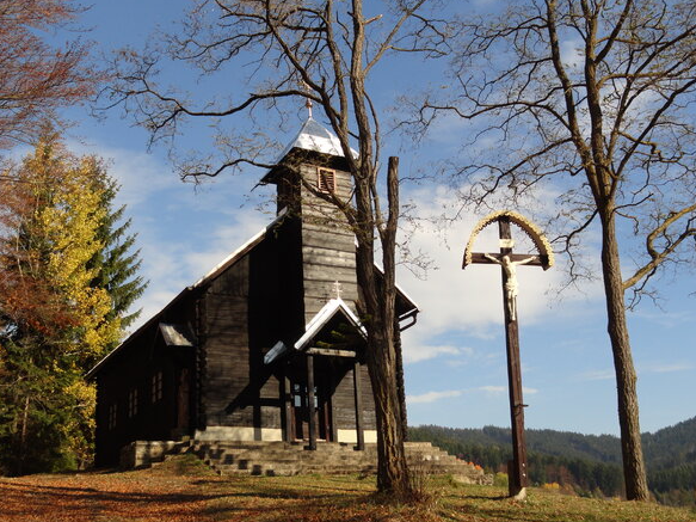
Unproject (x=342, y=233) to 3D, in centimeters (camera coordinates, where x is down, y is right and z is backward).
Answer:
(-88, -19, -2311)

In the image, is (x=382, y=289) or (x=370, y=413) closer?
(x=382, y=289)

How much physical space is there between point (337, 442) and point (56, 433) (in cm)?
1480

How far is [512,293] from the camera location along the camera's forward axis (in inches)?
502

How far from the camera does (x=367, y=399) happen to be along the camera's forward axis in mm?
23210

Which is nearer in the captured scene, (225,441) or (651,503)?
(651,503)

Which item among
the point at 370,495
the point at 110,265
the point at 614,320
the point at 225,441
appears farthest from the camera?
the point at 110,265

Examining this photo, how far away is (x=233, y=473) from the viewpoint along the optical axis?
56.4 feet

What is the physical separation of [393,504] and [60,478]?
488 inches

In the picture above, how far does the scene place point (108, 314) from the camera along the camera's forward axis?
35.7m

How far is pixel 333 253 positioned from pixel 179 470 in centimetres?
828

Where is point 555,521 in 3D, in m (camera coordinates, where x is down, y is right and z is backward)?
(3.78, 3.02, -10.47)

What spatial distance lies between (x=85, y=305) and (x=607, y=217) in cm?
2309

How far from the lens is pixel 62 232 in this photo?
2997 centimetres

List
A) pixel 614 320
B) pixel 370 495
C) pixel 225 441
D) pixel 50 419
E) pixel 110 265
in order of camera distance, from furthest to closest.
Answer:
pixel 110 265 → pixel 50 419 → pixel 225 441 → pixel 614 320 → pixel 370 495

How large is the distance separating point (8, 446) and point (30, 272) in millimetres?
10447

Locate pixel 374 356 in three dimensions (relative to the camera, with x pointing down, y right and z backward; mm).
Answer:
(1596, 439, -12046)

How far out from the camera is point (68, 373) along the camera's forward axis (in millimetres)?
30266

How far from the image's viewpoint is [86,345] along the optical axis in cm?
3157

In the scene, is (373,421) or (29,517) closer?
(29,517)

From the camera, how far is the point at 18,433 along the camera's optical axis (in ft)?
97.4

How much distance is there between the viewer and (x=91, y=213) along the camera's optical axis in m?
34.2

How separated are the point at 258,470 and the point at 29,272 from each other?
11.1m
